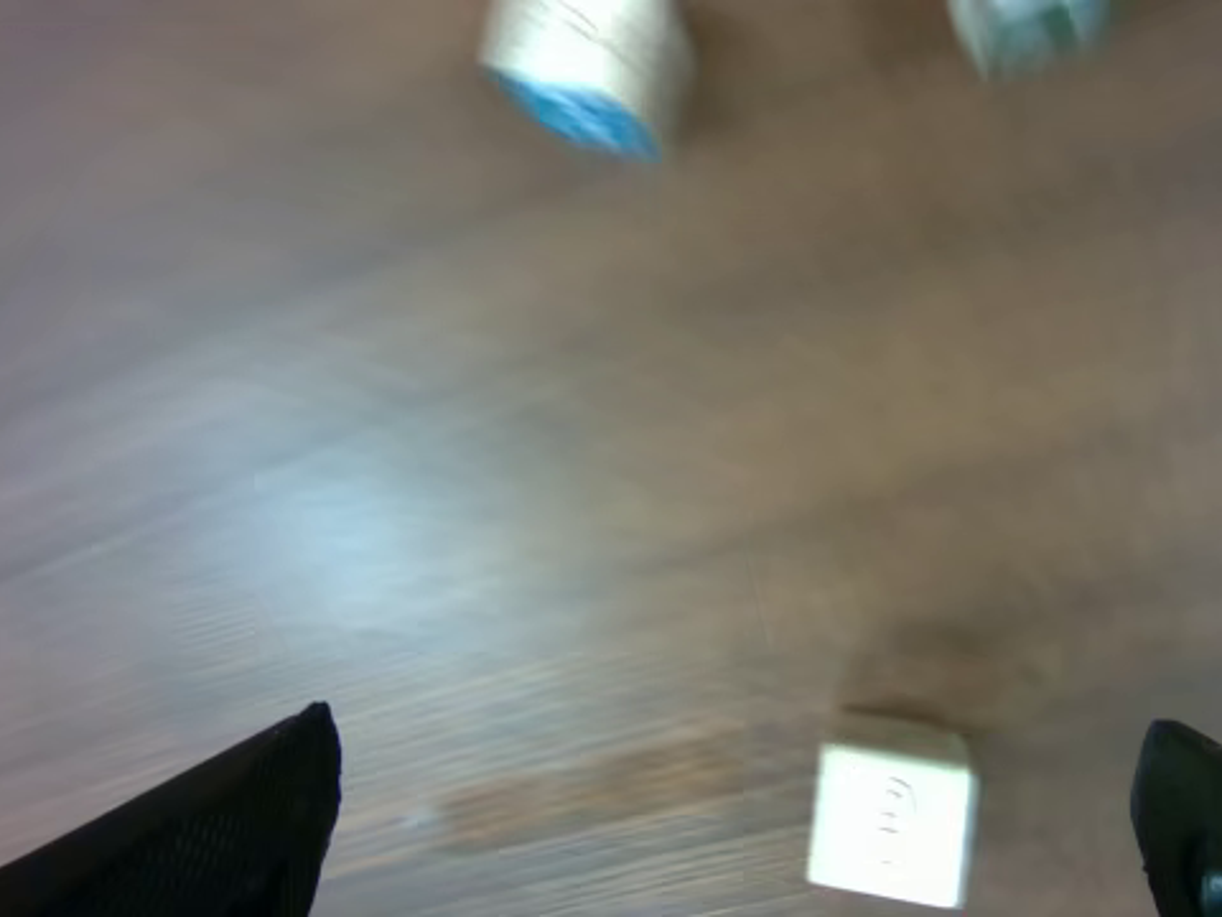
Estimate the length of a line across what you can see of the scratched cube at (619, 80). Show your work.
Actual span ≈ 4.8 cm
Endpoints: (500, 80), (688, 80)
Span in the image = 688 − 500 = 188 px
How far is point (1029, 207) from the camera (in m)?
0.197
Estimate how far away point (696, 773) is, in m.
0.204
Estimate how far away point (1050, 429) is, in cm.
19.4
